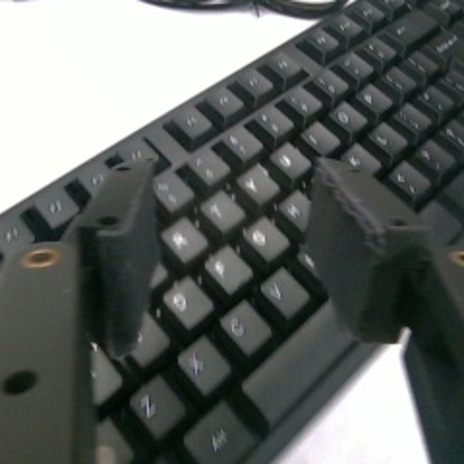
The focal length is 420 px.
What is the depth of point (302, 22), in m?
0.251
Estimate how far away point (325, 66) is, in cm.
20.4
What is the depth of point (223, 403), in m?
0.131
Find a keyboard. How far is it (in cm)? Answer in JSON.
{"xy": [435, 91], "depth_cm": 19.6}
